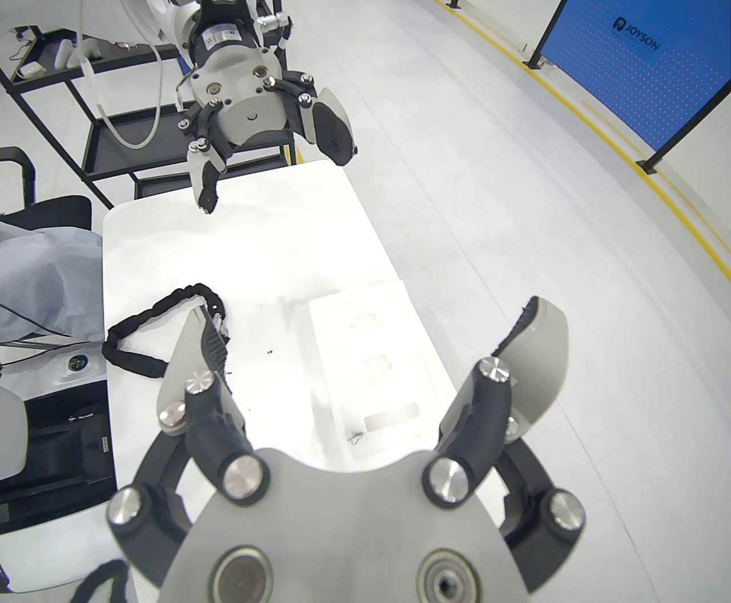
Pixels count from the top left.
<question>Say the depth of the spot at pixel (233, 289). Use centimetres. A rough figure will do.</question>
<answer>57 centimetres</answer>
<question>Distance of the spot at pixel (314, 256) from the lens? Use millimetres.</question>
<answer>617 millimetres</answer>
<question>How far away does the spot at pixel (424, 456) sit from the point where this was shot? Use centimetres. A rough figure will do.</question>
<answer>6 centimetres</answer>
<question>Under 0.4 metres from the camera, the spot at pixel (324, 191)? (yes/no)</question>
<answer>no</answer>
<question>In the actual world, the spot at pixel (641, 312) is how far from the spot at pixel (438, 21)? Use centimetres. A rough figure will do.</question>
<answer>329 centimetres</answer>
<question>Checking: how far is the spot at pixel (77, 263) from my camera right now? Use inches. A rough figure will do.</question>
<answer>22 inches</answer>
